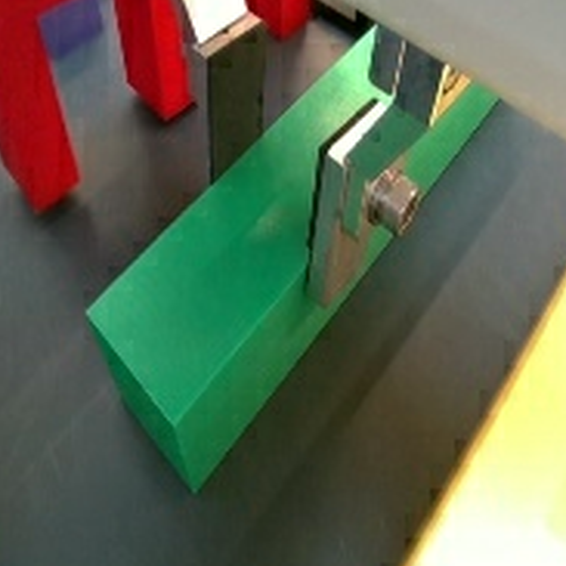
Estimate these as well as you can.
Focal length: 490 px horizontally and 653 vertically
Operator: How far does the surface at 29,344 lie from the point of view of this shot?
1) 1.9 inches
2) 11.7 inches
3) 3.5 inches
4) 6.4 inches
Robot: 4
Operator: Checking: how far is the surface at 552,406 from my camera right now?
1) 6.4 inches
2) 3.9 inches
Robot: 2
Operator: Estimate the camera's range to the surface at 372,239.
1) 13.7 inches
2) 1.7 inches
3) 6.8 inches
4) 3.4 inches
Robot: 3
